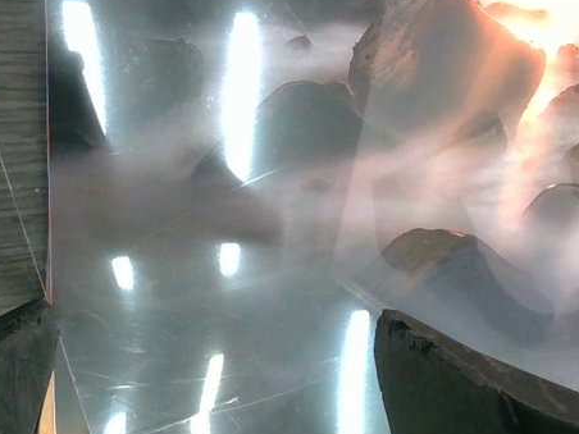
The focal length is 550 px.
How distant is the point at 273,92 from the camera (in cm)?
15.1

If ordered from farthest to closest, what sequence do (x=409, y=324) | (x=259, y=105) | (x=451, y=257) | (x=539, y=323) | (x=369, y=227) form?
(x=539, y=323) → (x=451, y=257) → (x=369, y=227) → (x=259, y=105) → (x=409, y=324)

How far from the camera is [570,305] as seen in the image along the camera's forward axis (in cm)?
27.1

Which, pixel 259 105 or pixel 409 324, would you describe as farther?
pixel 259 105

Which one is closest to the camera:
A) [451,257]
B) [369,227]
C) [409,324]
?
[409,324]

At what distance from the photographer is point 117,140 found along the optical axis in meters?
0.14

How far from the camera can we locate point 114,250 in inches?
5.76

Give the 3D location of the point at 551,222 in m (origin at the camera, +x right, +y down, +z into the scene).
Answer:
(0.104, 0.003, 0.235)

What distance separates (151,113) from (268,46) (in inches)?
1.37

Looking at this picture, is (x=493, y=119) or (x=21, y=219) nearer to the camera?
(x=21, y=219)

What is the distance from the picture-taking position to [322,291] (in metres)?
0.19

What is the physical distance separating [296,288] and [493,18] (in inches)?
4.01

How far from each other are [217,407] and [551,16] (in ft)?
0.55

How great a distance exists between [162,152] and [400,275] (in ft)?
0.34

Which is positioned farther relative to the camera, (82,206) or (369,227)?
(369,227)

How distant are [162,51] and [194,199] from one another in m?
0.04

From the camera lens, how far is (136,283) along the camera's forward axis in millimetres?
154

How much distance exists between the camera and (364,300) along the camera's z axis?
201 millimetres

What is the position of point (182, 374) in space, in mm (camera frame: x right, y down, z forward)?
(-35, 51, 175)

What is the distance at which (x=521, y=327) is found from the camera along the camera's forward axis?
25.9 cm

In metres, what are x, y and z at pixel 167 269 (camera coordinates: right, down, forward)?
(-0.036, 0.015, 0.157)

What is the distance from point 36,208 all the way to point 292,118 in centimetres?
7.3

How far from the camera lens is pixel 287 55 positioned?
0.488 feet
